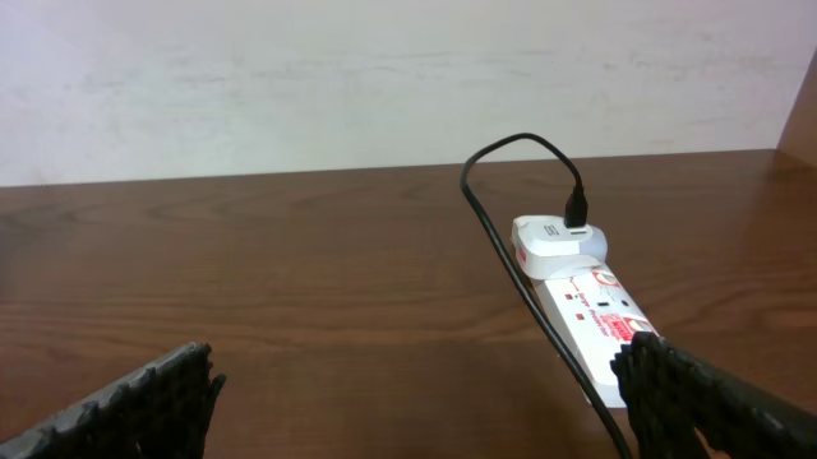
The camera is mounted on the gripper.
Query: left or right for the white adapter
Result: right
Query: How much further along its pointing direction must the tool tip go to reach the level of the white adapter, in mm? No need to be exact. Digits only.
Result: 178
